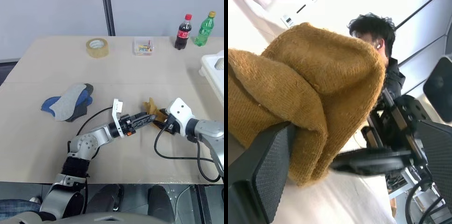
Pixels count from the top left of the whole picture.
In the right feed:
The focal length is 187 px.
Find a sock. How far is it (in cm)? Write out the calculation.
Location: (307, 79)
Edges: (243, 50), (356, 130)
Span in pixels = sqrt((356 - 243)**2 + (130 - 50)**2) = 138 px
Actual span ~ 6.5 cm
Depth = focal length * actual span / span in pixels = 187 * 6.5 / 138 = 8.8 cm
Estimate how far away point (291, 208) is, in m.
0.122
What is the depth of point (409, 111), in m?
0.151
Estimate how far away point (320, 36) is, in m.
0.100
